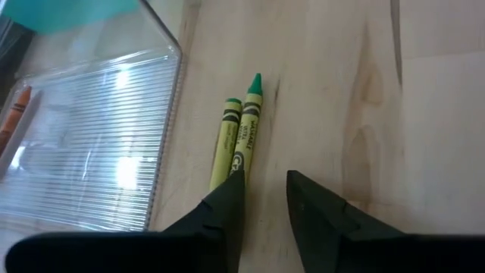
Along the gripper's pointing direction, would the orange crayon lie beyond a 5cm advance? yes
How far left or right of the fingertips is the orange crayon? left by 22cm
